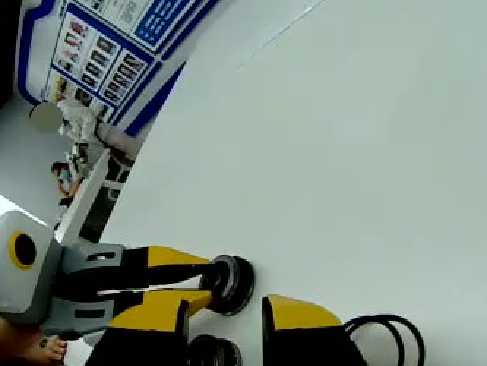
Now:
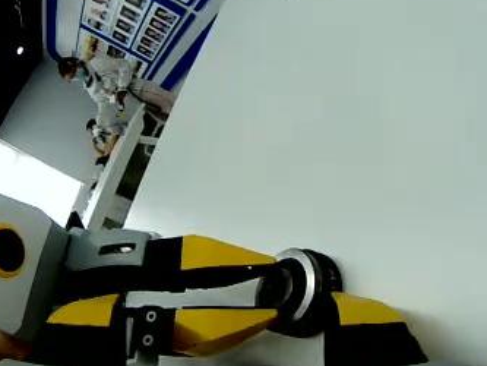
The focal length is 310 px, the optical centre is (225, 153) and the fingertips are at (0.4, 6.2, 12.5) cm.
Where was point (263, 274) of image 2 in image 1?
[202, 272]
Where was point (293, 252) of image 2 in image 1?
[223, 257]
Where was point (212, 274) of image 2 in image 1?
[168, 272]
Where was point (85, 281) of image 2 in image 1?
[76, 280]
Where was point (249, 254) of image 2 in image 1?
[194, 258]
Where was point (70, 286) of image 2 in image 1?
[64, 283]
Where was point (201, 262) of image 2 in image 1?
[161, 262]
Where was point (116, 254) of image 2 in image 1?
[100, 259]
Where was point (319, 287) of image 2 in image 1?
[237, 277]
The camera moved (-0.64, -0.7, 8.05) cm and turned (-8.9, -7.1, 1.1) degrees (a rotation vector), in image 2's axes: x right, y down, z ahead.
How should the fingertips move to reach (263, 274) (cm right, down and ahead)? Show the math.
Same point in image 1: (202, 272)
Lens distortion: small
With the camera's turn undone = (202, 272) rotated by (8.9, 7.1, -1.1) degrees = (242, 219)
Disparity in y = 219 − 274 = -55 px
Pixels from centre = 219 − 153 = 66 px
Depth = (focal length × move down − pixels from centre × move ahead) ÷ disparity = (310 × (-0.7) − 66 × 8.05) ÷ (-55) = (-217 − 531.3) ÷ (-55) = -748.3 ÷ (-55) = 13.6 cm
Right of the camera ≈ 1.8 cm
Down from the camera ≈ 5.6 cm
From the fingertips = (right, down, depth) − fingertips = (1.8, 5.6, 13.6) − (0.4, 6.2, 12.5) = (1.4, -0.6, 1.1) cm
Is that point where the fingertips would close? maybe
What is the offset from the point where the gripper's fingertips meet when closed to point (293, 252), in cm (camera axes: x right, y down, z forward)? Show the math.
Same point in image 1: (223, 257)
Lens distortion: small
With the camera's turn undone = (223, 257) rotated by (8.9, 7.1, -1.1) degrees = (262, 206)
Disparity in y = 206 − 252 = -46 px
Pixels from centre = 206 − 153 = 53 px
Depth = (focal length × move down − pixels from centre × move ahead) ÷ disparity = (310 × (-0.7) − 53 × 8.05) ÷ (-46) = (-217 − 426.65) ÷ (-46) = -643.65 ÷ (-46) = 14.0 cm
Right of the camera ≈ 3.2 cm
Down from the camera ≈ 4.7 cm
From the fingertips = (right, down, depth) − fingertips = (3.2, 4.7, 14.0) − (0.4, 6.2, 12.5) = (2.8, -1.5, 1.5) cm
Is that point where the fingertips would close? maybe
